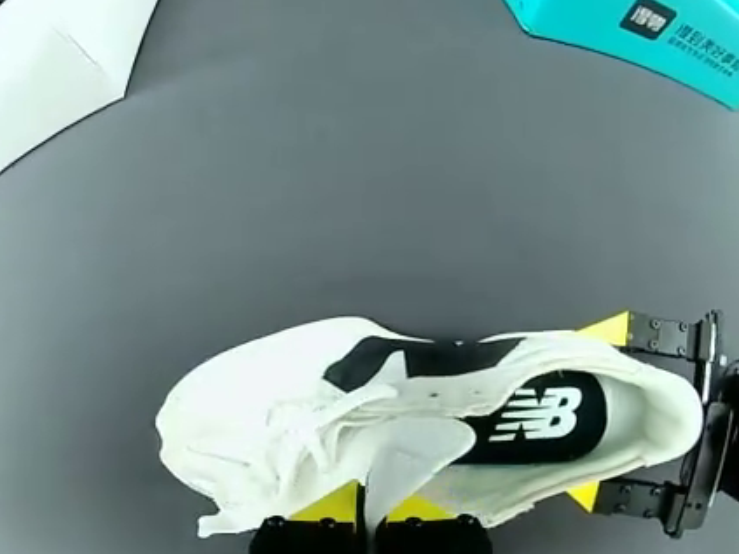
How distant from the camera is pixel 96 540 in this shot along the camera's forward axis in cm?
19.5

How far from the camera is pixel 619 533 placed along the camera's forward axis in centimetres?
19.8

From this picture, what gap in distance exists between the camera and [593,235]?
0.821 feet

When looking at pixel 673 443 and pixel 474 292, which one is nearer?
pixel 673 443

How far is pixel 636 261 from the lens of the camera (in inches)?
9.71

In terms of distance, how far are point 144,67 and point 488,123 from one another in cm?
34.7

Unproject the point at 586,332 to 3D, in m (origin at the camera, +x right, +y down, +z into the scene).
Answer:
(0.126, 0.028, 0.187)

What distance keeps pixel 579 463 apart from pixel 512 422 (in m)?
0.046

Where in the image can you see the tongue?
(385, 463)

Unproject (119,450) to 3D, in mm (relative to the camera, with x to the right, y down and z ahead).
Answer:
(-197, 124, 215)

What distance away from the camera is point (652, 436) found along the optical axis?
133 mm

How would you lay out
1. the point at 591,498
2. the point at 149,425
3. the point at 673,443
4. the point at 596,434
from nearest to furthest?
1. the point at 673,443
2. the point at 591,498
3. the point at 596,434
4. the point at 149,425

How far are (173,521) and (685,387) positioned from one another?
0.339 meters

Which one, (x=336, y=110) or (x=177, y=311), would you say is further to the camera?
(x=336, y=110)

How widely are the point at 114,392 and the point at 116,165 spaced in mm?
198

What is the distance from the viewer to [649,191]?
261 millimetres

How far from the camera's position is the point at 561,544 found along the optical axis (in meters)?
0.199

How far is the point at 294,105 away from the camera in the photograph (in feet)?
0.897
